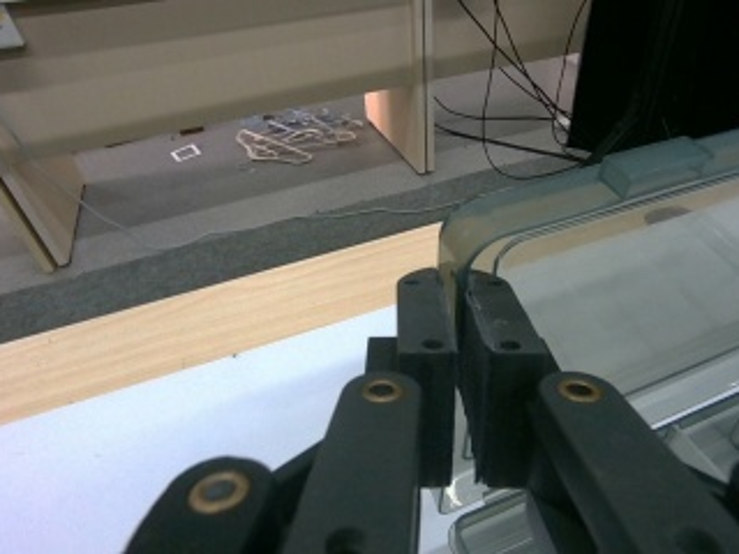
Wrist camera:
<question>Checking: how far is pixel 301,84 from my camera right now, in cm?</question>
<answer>147 centimeters</answer>
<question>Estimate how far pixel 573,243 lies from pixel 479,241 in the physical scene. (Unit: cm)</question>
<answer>4 centimeters</answer>
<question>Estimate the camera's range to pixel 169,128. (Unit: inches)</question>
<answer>56 inches</answer>
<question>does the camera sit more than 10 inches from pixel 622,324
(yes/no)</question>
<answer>no</answer>
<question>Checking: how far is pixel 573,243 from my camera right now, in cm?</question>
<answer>12 centimeters</answer>
